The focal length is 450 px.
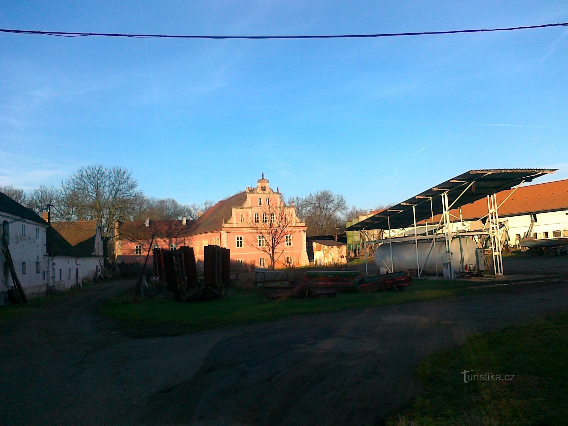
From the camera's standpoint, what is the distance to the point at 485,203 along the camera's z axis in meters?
57.7

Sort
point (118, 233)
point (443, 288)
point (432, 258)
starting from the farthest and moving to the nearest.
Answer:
point (118, 233) → point (432, 258) → point (443, 288)

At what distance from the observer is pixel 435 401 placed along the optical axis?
18.9 ft

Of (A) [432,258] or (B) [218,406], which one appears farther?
(A) [432,258]

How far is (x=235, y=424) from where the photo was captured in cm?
541

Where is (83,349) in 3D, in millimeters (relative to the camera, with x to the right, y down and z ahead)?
(-4747, 3236, 10586)

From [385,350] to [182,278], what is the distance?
1350 centimetres

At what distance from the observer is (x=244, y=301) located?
64.7 feet

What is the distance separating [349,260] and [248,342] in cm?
5191

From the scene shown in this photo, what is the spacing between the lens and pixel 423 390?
20.8 ft

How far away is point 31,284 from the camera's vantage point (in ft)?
90.8

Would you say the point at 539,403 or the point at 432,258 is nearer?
the point at 539,403

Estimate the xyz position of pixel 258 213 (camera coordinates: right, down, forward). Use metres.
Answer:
(-3.13, 0.05, 55.09)

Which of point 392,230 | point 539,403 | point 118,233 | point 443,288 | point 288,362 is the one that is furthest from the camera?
point 118,233

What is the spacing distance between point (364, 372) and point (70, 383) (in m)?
4.92

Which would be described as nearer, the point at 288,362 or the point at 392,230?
the point at 288,362

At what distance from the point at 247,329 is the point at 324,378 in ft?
18.2

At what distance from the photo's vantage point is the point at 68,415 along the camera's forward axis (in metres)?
5.86

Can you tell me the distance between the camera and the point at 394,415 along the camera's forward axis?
5.43 metres

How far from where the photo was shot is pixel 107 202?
178 feet

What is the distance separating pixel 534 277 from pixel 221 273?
16.1 m

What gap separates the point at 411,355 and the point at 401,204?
20.2 metres

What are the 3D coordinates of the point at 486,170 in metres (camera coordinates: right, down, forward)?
(10.06, -2.11, 22.16)
